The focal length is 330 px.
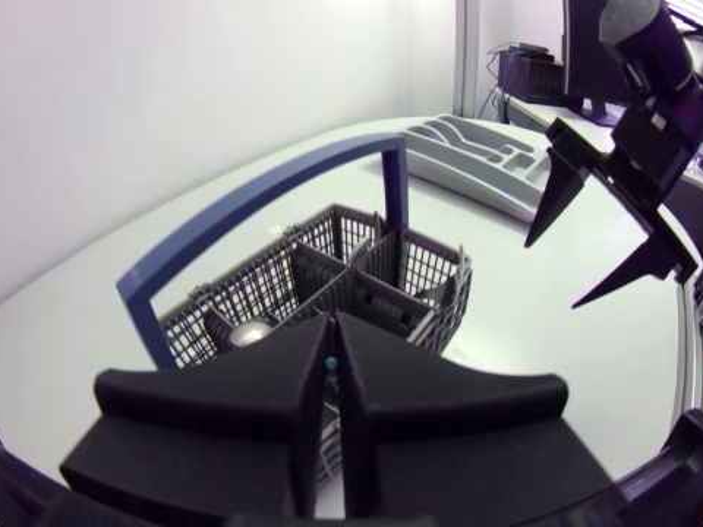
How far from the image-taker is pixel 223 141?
0.65 meters

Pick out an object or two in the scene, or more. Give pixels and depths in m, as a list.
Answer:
- drawer organizer [478, 147]: 0.680 m

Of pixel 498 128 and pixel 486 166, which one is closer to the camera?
pixel 486 166

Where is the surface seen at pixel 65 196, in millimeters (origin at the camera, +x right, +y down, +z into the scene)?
(-517, -110, 427)

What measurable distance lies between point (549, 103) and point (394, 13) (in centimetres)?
80.5

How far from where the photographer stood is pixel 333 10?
0.67 meters

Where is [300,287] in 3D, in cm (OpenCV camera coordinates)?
(-4.9, 2.4, 32.0)

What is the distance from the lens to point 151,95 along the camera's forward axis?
1.567 ft

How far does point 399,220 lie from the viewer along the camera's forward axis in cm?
27.6

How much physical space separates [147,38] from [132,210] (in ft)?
1.11

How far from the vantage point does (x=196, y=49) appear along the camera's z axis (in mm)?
494

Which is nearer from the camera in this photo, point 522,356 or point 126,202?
point 522,356

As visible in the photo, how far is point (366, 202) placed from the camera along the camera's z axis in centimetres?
55.0

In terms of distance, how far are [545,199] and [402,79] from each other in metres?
0.97

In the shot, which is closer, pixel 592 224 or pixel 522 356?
pixel 522 356

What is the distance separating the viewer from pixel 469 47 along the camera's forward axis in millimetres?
798

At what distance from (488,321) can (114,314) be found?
0.47m

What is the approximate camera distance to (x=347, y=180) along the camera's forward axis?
615 mm
